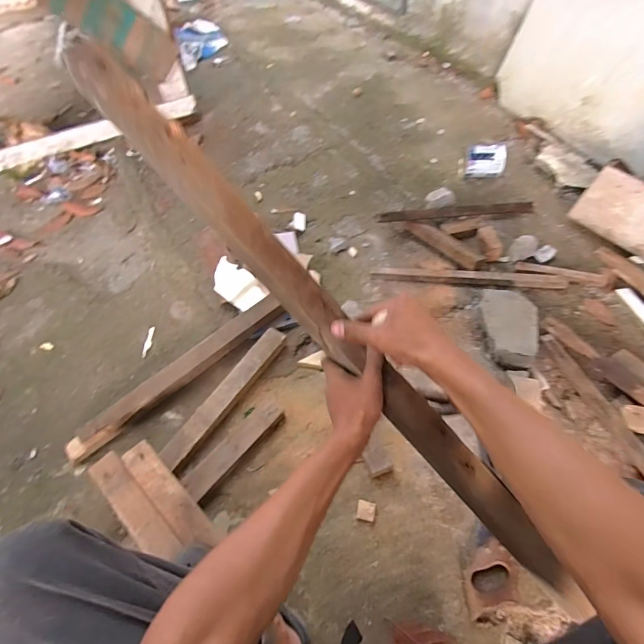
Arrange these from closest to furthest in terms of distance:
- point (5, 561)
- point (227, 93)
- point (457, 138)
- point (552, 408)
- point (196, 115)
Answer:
point (5, 561), point (552, 408), point (457, 138), point (196, 115), point (227, 93)

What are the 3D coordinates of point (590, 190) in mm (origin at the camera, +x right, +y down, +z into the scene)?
(830, -406, 1248)

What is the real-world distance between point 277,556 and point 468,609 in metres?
0.586

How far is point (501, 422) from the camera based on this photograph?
0.351 m

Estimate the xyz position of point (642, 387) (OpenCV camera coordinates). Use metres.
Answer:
(0.735, 0.150, 0.927)

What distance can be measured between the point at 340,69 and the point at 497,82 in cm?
82.5

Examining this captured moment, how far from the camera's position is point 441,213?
1.303 meters

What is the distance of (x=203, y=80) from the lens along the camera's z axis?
86.77 inches

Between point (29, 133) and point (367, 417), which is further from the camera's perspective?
point (29, 133)

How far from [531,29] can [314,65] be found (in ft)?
3.600

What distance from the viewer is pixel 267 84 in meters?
2.164

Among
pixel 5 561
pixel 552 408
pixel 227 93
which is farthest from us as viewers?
pixel 227 93

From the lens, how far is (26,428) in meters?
1.030

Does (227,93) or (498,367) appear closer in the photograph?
(498,367)

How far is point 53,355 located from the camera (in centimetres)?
117.2

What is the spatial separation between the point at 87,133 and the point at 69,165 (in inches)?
7.92

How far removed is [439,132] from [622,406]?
4.162 feet

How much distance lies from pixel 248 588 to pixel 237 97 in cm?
224.5

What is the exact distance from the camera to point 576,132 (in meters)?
1.559

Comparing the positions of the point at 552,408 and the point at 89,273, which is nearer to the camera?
the point at 552,408

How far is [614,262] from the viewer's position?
45.97 inches

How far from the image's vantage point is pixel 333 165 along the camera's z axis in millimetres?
1646

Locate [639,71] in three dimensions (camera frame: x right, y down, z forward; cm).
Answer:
(105.1, -82.8, 133.7)
